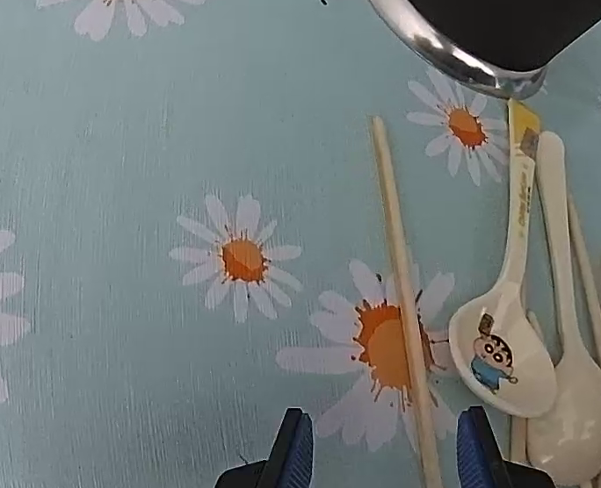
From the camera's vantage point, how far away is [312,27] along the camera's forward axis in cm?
20.2

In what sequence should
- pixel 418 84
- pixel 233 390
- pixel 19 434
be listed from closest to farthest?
pixel 19 434 < pixel 233 390 < pixel 418 84

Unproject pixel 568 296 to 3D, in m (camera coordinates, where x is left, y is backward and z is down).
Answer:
(-0.104, -0.193, 0.019)

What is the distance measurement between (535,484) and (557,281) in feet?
0.432

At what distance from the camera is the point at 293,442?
103 mm

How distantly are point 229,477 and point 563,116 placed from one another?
0.247 m

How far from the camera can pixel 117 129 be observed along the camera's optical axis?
15.2 centimetres

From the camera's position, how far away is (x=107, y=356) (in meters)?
0.127

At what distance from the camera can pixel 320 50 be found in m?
0.198

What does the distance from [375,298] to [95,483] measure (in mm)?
97

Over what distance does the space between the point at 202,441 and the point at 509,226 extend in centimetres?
13.2

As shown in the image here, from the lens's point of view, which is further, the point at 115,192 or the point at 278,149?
the point at 278,149

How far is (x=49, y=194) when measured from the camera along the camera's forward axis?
136 mm

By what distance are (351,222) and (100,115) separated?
85 mm

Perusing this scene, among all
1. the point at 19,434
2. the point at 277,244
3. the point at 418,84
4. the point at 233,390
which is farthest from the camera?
the point at 418,84

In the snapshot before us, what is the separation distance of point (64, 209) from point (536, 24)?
0.194 meters

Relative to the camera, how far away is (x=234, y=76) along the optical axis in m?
0.176

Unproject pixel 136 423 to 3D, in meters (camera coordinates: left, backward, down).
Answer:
(0.041, -0.123, 0.042)

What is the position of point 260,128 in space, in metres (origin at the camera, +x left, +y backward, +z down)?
(0.013, -0.173, -0.037)

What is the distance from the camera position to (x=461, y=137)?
21.2cm

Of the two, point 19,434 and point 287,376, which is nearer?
point 19,434

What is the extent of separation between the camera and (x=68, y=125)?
146mm

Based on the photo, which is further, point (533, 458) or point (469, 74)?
point (469, 74)
